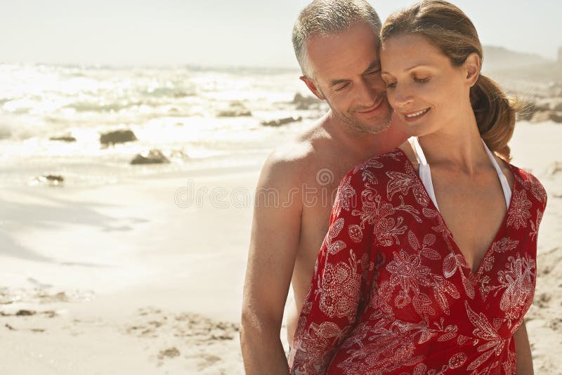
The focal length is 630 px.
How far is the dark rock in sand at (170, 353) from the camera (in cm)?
381.1
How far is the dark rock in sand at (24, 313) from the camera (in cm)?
431.6
